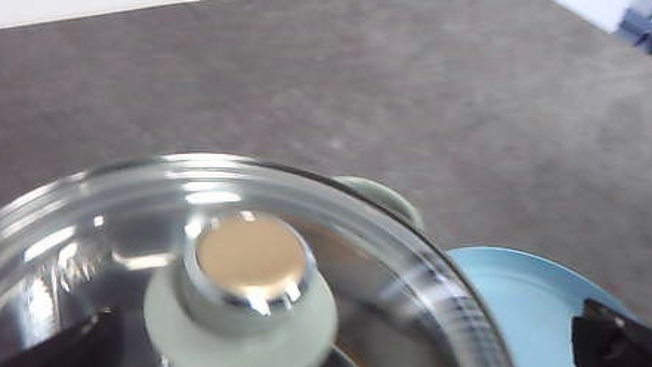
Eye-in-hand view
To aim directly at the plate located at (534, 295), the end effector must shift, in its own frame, down.
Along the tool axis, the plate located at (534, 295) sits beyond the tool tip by 341 millimeters.
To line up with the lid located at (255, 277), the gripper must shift left.
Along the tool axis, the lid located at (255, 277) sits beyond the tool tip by 94 millimeters.
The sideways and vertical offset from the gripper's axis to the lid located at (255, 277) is 34 millimeters left and 40 millimeters down.
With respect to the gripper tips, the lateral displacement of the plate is 140 millimeters right.
